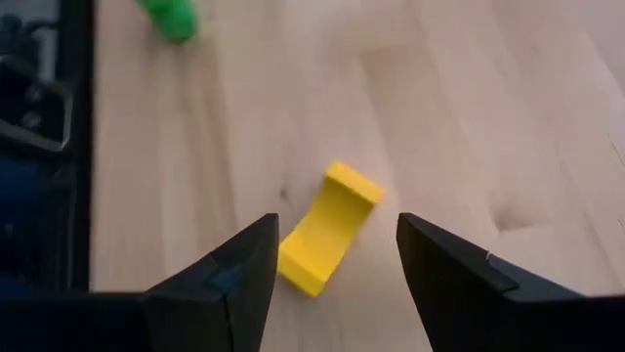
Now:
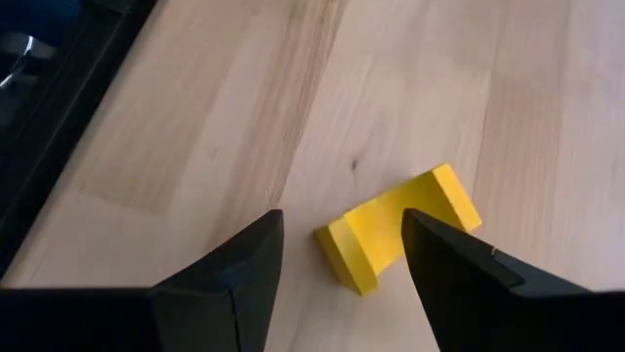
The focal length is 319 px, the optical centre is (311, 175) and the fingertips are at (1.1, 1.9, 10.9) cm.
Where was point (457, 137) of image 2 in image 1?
[354, 126]
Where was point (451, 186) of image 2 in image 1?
[350, 177]
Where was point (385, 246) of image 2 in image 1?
[325, 254]
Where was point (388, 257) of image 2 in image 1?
[332, 263]
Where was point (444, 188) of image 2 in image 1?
[344, 182]
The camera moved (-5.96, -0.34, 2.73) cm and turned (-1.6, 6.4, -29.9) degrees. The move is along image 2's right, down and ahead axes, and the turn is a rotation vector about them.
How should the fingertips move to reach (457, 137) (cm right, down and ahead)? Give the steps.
In image 1: (354, 126)
Lens distortion: small
Without the rotation = (354, 126) rotated by (1.6, -6.4, 29.9) degrees = (341, 137)
Shift in x = 341 - 457 = -116 px
Pixels from centre = 341 - 311 = 30 px
Depth = (focal length × move right - pixels from centre × move ahead) / shift = (319 × (-5.96) - 30 × 2.73) / (-116) = (-1901.24 - 81.9) / (-116) = -1983.14 / (-116) = 17.1 cm
Right of the camera = (x - centre x) × depth / focal length = (457 - 311) × 17.1 / 319 = 7.8 cm
Down from the camera = (y - centre y) × depth / focal length = (137 - 175) × 17.1 / 319 = -2.0 cm
From the fingertips = (right, down, depth) - fingertips = (7.8, -2.0, 17.1) - (1.1, 1.9, 10.9) = (6.7, -3.9, 6.2) cm
Between the fingers? no
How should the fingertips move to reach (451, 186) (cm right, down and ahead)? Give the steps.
In image 1: (350, 177)
Lens distortion: small
Without the rotation = (350, 177) rotated by (1.6, -6.4, 29.9) degrees = (312, 178)
Shift in x = 312 - 451 = -139 px
Pixels from centre = 312 - 311 = 1 px
Depth = (focal length × move right - pixels from centre × move ahead) / shift = (319 × (-5.96) - 1 × 2.73) / (-139) = (-1901.24 - 2.73) / (-139) = -1903.97 / (-139) = 13.7 cm
Right of the camera = (x - centre x) × depth / focal length = (451 - 311) × 13.7 / 319 = 6.0 cm
Down from the camera = (y - centre y) × depth / focal length = (186 - 175) × 13.7 / 319 = 0.5 cm
From the fingertips = (right, down, depth) - fingertips = (6.0, 0.5, 13.7) - (1.1, 1.9, 10.9) = (4.9, -1.4, 2.8) cm
Between the fingers? no
